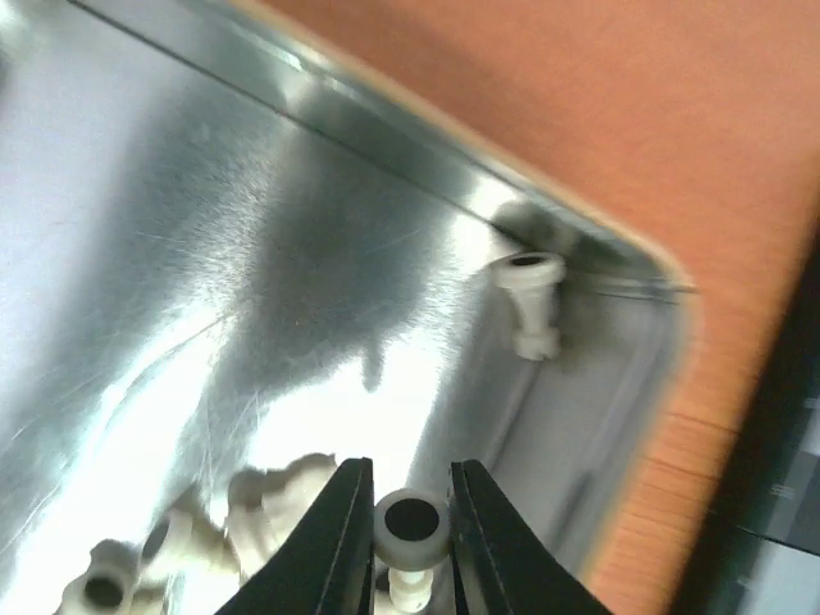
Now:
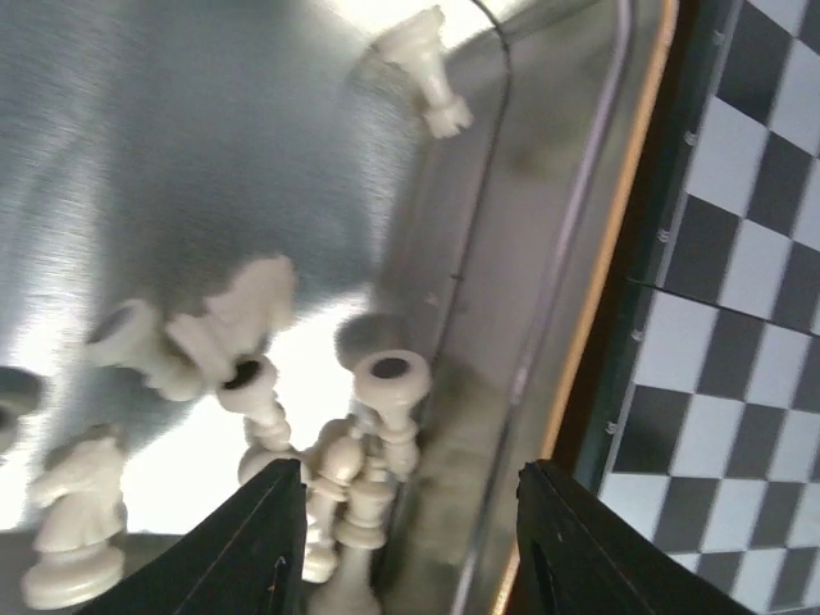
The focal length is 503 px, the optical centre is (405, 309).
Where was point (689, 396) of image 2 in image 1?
out of view
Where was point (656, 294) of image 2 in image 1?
[773, 546]
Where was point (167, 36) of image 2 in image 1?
[378, 319]
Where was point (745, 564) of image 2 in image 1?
out of view
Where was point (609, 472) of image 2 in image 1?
out of view
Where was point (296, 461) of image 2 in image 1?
on the gripper
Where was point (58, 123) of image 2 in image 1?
[293, 382]
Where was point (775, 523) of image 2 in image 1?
out of view
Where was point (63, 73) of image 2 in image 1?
[303, 348]
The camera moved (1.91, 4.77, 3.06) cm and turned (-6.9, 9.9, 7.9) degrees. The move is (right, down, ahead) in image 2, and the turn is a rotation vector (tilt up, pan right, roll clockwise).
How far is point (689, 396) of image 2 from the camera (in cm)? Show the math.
In image 1: out of view, so can't triangulate
Depth by eye ≈ 18.0 cm
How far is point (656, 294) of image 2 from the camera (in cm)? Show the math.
In image 1: (773, 546)
Lens distortion: small
Without the rotation = (773, 546) rotated by (6.9, -9.9, -7.9) degrees = (663, 417)
Shift in y = 417 − 294 = 123 px
Pixels from centre = 417 − 309 = 108 px
Depth = (focal length × move down − pixels from centre × move ahead) ÷ shift = (503 × 4.77 − 108 × 3.06) ÷ 123 = (2399.31 − 330.48) ÷ 123 = 2068.83 ÷ 123 = 16.8 cm
